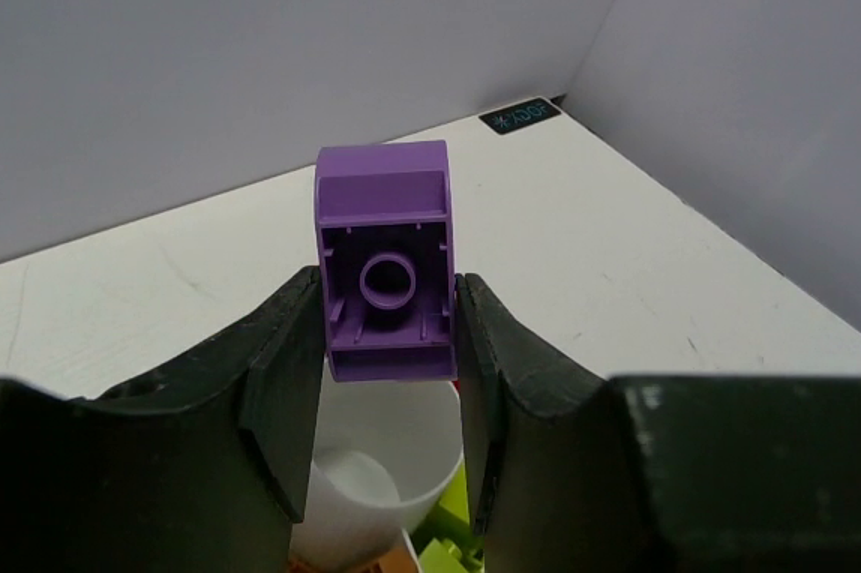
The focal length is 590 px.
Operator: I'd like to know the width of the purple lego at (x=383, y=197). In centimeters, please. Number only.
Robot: 3.2
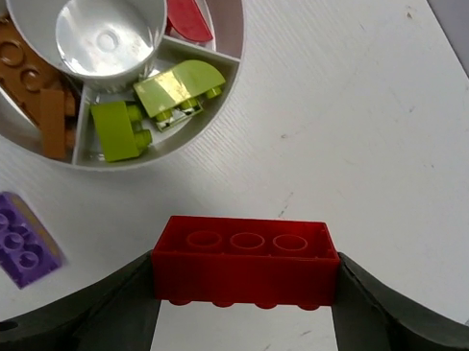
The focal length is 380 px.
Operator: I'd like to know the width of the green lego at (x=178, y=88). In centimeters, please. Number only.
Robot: 2.9
